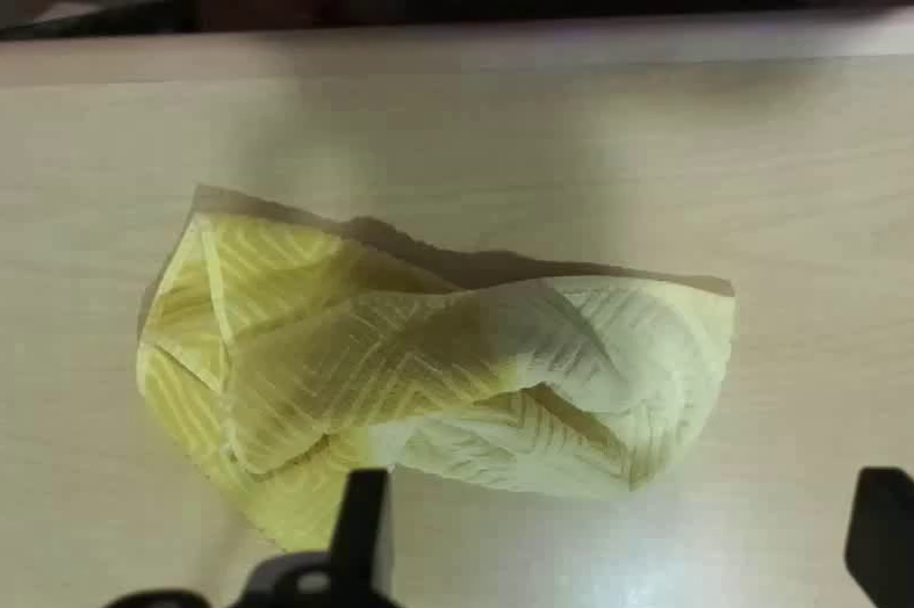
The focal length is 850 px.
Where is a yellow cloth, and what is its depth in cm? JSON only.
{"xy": [329, 367], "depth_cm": 46.6}
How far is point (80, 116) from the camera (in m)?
0.52
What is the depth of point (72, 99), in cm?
51.6
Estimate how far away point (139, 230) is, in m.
0.54
